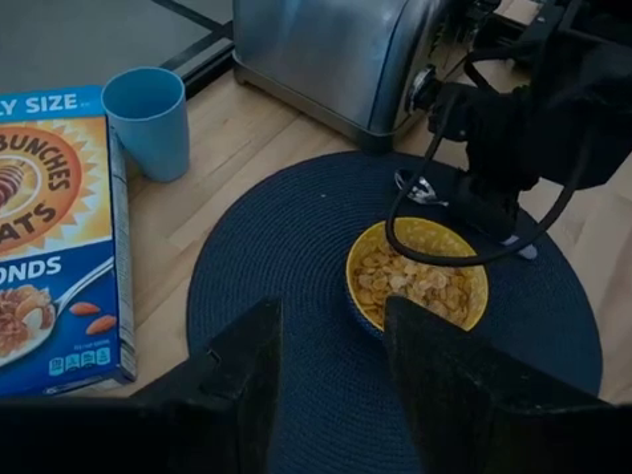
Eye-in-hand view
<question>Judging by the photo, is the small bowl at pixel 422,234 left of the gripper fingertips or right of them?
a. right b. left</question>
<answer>a</answer>
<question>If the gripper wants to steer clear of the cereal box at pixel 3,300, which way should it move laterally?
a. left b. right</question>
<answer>b</answer>
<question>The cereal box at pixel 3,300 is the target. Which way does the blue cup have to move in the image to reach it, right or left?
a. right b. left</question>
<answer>b</answer>
